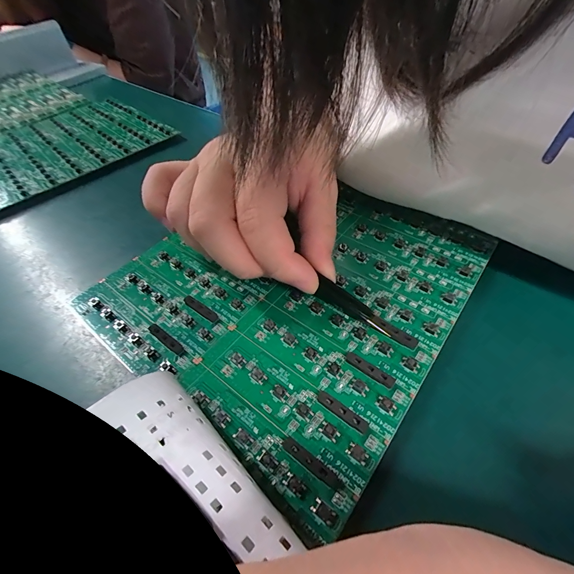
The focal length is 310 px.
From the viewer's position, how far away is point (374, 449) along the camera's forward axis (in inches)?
4.57

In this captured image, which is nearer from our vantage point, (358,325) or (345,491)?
(345,491)

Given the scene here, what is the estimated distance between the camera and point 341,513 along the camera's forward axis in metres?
0.10

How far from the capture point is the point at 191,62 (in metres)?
0.75

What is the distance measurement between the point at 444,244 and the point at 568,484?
0.12m

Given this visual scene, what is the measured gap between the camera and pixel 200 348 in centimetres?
14.7

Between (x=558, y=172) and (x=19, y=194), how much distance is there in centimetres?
35.1

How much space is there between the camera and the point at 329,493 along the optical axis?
109 millimetres

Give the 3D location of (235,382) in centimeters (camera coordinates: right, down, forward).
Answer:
(-2.3, 4.2, 13.7)

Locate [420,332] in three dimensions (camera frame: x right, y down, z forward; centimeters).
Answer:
(6.3, 2.1, 14.7)

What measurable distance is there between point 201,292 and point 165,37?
2.489 feet

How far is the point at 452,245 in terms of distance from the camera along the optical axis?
0.18 metres

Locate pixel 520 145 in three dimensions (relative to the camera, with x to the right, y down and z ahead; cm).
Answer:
(9.7, -5.9, 12.9)

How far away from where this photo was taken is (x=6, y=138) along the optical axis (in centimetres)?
34.0

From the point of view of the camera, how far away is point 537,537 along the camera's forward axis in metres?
0.10

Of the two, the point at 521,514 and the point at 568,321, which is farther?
the point at 568,321

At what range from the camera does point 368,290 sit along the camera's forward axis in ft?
0.54

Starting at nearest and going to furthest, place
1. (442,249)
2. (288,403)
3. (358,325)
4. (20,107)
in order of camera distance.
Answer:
(288,403), (358,325), (442,249), (20,107)

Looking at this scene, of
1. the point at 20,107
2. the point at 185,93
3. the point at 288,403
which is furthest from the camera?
the point at 185,93

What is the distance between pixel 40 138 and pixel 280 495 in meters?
0.40

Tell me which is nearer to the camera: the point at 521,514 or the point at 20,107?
the point at 521,514

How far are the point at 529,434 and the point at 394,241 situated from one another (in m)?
0.11

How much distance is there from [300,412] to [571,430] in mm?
111
